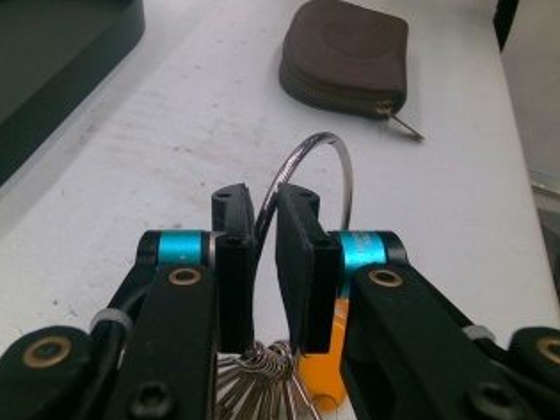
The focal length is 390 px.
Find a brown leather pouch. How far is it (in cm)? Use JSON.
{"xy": [345, 40], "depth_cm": 26.6}
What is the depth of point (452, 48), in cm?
33.0
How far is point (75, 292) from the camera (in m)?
0.168
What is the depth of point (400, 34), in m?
0.278
